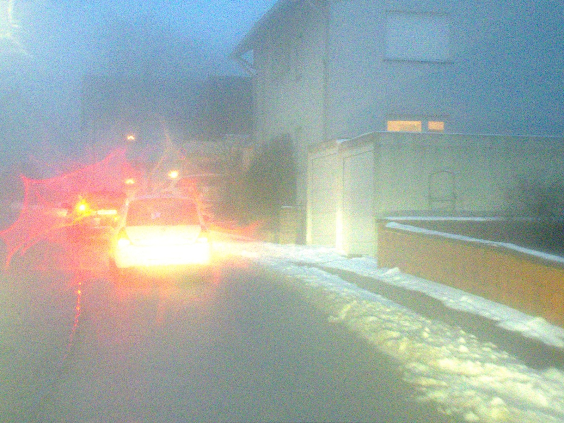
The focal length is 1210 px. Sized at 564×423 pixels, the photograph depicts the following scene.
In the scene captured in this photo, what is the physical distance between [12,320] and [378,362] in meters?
5.41

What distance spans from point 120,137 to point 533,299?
2534 inches

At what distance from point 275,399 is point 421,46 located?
2403 cm

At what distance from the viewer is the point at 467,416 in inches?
319

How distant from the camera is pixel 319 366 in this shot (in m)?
10.5

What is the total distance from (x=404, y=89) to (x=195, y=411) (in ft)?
79.7

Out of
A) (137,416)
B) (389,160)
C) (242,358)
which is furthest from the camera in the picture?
(389,160)

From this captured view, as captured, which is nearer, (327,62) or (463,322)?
(463,322)

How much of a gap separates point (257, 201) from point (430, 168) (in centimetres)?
1072

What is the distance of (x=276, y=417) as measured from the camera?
806cm

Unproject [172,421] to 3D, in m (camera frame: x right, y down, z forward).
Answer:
(-0.73, 1.39, 8.09)

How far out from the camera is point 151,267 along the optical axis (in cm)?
1867

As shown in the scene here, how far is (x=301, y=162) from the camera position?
104 feet

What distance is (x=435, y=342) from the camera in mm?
10844

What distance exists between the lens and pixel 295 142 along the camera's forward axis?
31929mm

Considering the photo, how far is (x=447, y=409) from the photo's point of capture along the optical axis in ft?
27.7

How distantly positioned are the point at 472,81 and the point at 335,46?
12.4ft

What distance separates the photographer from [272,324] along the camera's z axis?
44.1 ft

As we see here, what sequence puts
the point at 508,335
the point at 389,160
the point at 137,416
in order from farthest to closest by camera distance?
the point at 389,160 > the point at 508,335 > the point at 137,416

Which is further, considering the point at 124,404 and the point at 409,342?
the point at 409,342

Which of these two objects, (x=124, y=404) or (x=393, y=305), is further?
(x=393, y=305)

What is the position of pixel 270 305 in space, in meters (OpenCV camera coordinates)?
(-0.14, 1.18, 15.24)

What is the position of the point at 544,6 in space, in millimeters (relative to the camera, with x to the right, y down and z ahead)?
(7048, -5476, 32362)
